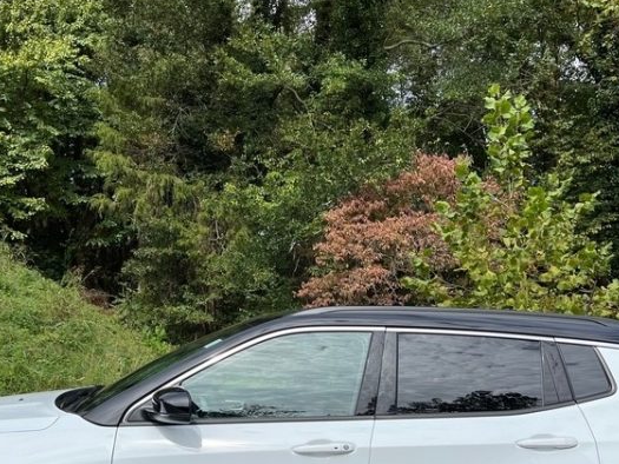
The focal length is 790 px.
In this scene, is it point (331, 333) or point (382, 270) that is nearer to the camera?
point (331, 333)

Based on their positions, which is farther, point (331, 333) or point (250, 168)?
point (250, 168)

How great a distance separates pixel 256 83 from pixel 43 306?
6.28 m

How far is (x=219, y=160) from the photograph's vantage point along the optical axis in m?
17.1

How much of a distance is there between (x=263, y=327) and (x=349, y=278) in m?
9.08

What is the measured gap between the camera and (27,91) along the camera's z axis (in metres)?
17.2

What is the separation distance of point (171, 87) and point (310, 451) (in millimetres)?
14181

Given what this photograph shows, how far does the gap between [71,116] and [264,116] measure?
463 cm

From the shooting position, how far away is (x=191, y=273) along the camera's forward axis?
1645 cm

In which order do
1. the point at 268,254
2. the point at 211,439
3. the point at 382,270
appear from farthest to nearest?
1. the point at 268,254
2. the point at 382,270
3. the point at 211,439

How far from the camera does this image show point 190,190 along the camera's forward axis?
631 inches

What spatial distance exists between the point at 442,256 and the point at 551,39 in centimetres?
735

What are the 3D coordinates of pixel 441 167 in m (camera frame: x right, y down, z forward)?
(2.24, -1.07, 13.52)

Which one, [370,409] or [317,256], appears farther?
[317,256]

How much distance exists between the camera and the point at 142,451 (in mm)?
3474

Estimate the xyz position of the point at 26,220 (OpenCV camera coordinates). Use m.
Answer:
(-6.55, -0.24, 18.35)

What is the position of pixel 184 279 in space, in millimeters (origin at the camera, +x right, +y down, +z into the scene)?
(-2644, 1022, 16656)

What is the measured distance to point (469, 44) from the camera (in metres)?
16.5

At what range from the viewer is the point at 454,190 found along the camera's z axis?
13425 mm

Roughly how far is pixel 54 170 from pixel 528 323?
15825mm

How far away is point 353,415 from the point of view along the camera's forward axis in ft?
11.7

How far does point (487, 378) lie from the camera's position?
12.1 ft

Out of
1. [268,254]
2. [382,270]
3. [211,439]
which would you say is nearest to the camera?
[211,439]
